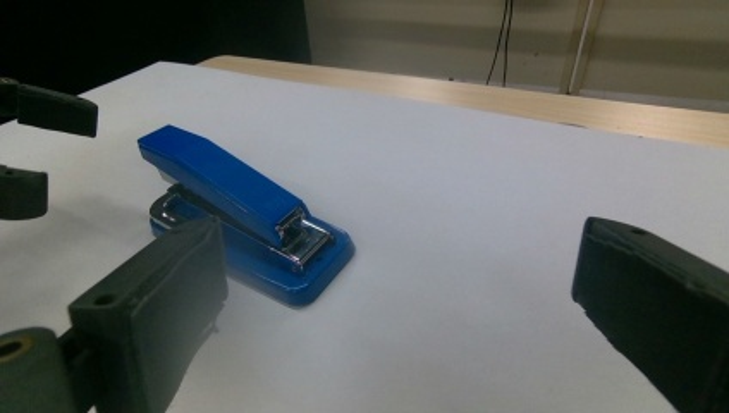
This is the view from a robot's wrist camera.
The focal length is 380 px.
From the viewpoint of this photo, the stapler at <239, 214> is 18.7 cm away.
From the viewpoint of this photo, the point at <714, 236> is 18.5 cm away.
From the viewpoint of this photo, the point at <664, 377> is 7.0 cm away.
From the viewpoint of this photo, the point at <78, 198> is 28.2 cm away.
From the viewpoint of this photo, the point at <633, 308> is 7.6 cm away.
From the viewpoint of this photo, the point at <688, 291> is 6.4 cm away.
